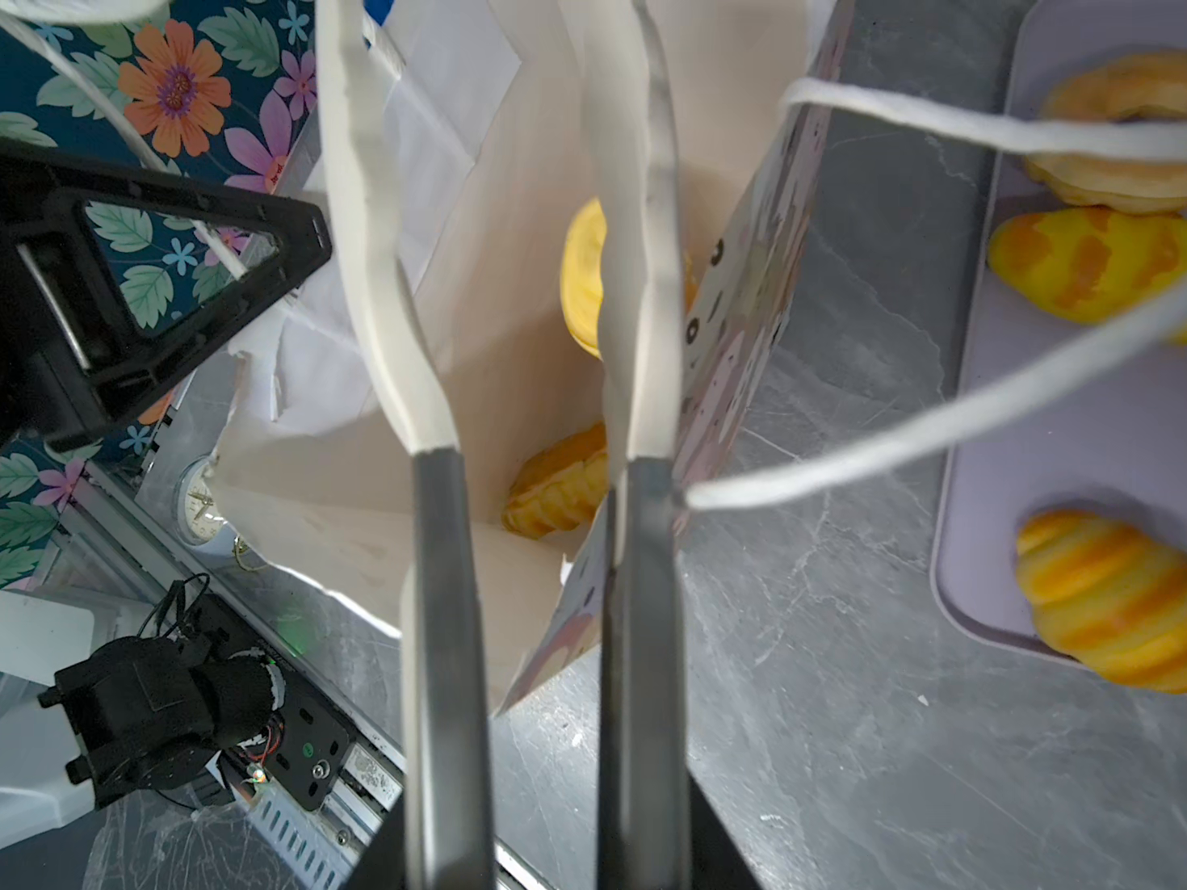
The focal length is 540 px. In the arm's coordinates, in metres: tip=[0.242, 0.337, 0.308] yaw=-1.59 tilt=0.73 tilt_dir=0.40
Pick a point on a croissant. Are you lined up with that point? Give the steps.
Croissant: pixel (1120, 604)
Where the gripper would land, going straight down: (693, 628)
Gap right in the picture ≈ 0.202 m
Gap up in the picture ≈ 0.019 m
Picture right, in the arm's axes = (cos(yaw), sin(yaw)) = (cos(-1.59), sin(-1.59)) = (-0.019, -1.000)
Picture up, in the arm's axes = (-sin(yaw), cos(yaw)) = (1.000, -0.019)
Move = gap right · picture right + gap up · picture up = 0.202 · (-0.019, -1.000) + 0.019 · (1.000, -0.019) = (0.015, -0.202) m
New position = tip + move = (0.242, 0.337) + (0.015, -0.202) = (0.257, 0.135) m
Distance to move = √(0.015² + (-0.202)²) = 0.203 m
Lined up (within 0.02 m)? 0.203 ≥ 0.02, so no
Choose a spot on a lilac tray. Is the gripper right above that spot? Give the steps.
Lilac tray: pixel (1163, 437)
Where the gripper would land, going straight down: (693, 628)
Gap right in the picture ≈ 0.258 m
Gap up in the picture ≈ 0.102 m
Picture right, in the arm's axes = (cos(yaw), sin(yaw)) = (cos(-1.59), sin(-1.59)) = (-0.019, -1.000)
Picture up, in the arm's axes = (-sin(yaw), cos(yaw)) = (1.000, -0.019)
Move = gap right · picture right + gap up · picture up = 0.258 · (-0.019, -1.000) + 0.102 · (1.000, -0.019) = (0.097, -0.260) m
New position = tip + move = (0.242, 0.337) + (0.097, -0.260) = (0.339, 0.077) m
Distance to move = √(0.097² + (-0.260)²) = 0.278 m
Lined up (within 0.02 m)? 0.278 ≥ 0.02, so no
